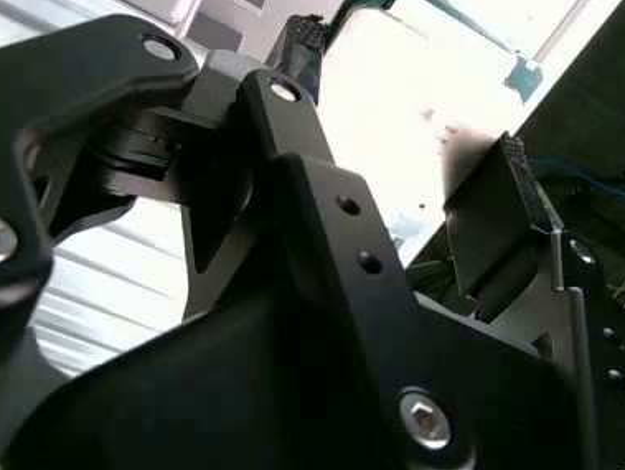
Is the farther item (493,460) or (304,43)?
(304,43)

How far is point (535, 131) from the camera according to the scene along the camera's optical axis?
1292 millimetres

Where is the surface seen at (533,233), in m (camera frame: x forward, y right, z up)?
(0.129, 0.045, 0.000)

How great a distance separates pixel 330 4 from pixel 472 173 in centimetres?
23.2

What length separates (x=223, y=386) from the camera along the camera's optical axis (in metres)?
0.070

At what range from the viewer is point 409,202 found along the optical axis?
0.518 feet

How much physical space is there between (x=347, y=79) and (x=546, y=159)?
4.209ft

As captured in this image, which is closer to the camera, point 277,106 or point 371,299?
point 371,299

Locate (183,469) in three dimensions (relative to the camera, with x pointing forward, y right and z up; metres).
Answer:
(0.061, -0.012, -0.022)

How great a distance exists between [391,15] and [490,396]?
3.23 inches

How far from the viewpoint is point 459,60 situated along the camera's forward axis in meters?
0.139

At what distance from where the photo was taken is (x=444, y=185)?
155mm

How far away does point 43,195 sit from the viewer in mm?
91

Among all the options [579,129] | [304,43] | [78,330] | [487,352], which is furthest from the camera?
[579,129]

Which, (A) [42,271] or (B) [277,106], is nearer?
(A) [42,271]

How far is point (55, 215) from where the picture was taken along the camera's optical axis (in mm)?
100

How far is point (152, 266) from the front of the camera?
482 mm

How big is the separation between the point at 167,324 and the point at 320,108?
404 millimetres

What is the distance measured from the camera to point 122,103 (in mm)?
97

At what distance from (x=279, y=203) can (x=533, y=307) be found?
0.174ft

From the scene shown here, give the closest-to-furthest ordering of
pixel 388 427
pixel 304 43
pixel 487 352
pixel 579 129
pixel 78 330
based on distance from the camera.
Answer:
1. pixel 388 427
2. pixel 487 352
3. pixel 304 43
4. pixel 78 330
5. pixel 579 129

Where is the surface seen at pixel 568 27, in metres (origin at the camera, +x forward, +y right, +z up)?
(0.362, 0.145, 0.118)
